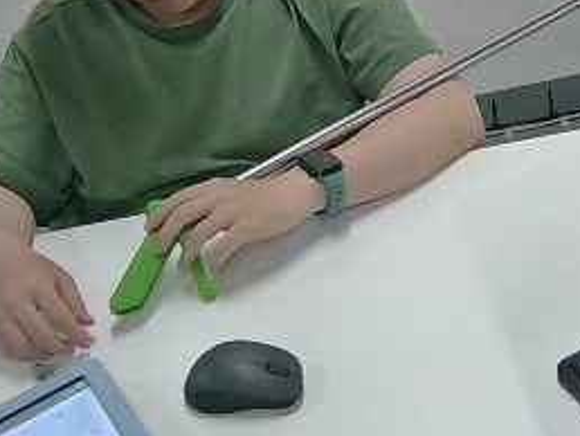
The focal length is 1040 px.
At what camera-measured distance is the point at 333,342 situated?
96.1 centimetres

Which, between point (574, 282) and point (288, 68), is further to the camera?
point (288, 68)

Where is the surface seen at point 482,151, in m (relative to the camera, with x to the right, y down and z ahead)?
(0.216, -0.075, 1.164)

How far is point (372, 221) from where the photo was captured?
110.1cm

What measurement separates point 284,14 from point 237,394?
1.743ft

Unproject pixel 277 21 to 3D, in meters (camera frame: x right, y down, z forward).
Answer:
(-0.015, -0.239, 1.249)

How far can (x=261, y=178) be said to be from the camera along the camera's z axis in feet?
3.679

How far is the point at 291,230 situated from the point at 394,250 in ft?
0.410

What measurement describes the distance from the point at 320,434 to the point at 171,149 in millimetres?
488

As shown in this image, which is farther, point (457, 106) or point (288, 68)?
point (288, 68)

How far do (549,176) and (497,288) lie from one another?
0.607 feet

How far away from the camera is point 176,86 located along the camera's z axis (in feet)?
4.060

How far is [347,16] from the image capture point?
48.81 inches

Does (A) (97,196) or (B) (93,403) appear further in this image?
(A) (97,196)

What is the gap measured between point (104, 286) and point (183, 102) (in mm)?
259

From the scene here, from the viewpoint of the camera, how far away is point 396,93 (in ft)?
3.812

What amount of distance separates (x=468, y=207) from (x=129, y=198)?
418 millimetres

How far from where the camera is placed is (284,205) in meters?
1.054

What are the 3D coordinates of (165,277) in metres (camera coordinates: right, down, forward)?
(-0.131, 0.062, 1.098)

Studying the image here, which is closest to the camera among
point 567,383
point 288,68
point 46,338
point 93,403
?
point 567,383

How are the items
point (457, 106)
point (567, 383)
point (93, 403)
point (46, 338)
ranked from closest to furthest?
point (567, 383)
point (93, 403)
point (46, 338)
point (457, 106)

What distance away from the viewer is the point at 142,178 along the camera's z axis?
1.250 m

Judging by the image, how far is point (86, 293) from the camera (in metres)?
1.105
